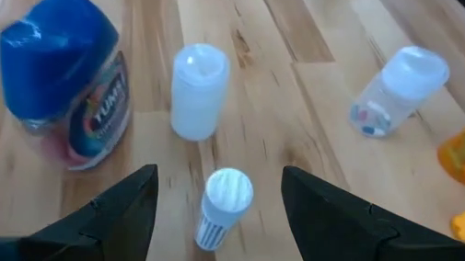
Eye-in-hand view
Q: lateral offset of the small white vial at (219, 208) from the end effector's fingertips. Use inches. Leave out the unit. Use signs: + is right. -0.1
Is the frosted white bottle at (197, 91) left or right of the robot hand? left
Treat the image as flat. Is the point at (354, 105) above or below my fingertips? Above
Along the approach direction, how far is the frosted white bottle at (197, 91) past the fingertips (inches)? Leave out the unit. 2.6
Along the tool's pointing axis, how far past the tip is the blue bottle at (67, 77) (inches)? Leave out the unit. 1.2
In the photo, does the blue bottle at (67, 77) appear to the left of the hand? Yes
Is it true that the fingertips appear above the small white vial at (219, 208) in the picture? Yes
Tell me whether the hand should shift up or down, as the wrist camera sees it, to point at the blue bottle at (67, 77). up
